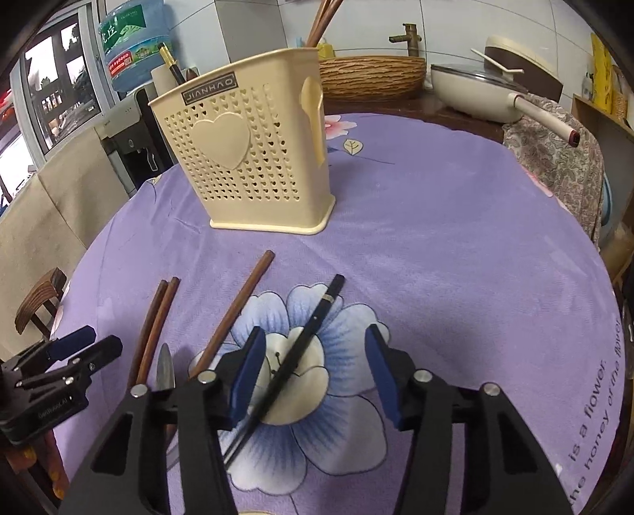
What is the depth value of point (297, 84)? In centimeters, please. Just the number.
12.0
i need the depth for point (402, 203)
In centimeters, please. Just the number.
22.2
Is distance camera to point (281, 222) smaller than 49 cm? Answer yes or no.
Yes
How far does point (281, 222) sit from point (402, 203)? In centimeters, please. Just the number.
11.8
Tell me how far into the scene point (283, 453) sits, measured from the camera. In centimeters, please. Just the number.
10.4
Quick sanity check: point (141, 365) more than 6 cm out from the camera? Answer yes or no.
Yes
